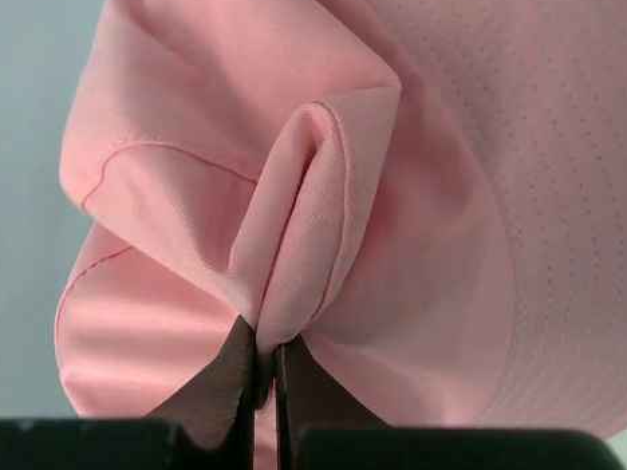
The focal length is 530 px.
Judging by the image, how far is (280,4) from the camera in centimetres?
14.3

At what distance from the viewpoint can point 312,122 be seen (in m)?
0.135

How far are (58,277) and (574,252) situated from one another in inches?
27.82

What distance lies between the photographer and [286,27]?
14.4 cm

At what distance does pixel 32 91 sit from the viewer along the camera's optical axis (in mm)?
627

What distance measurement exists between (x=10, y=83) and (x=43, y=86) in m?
0.039

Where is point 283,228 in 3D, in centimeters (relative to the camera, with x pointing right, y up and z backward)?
(-0.8, 0.2, -13.1)

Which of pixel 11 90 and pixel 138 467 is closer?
pixel 138 467

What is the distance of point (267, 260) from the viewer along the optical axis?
0.423 feet

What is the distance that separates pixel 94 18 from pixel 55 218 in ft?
0.872

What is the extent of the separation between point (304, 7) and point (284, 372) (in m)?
0.097

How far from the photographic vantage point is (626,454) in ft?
1.209

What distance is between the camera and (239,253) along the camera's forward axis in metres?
0.128

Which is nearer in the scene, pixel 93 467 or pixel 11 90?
pixel 93 467

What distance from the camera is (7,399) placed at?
2.353ft

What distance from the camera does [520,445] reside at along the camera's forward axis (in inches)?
1.37

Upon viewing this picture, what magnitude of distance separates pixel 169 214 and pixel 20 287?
2.175ft

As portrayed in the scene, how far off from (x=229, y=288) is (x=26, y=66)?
0.623m

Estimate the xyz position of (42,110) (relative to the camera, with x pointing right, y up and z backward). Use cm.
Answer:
(-34.1, 15.7, -64.1)

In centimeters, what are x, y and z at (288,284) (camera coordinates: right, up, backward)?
(-0.6, -1.2, -12.6)
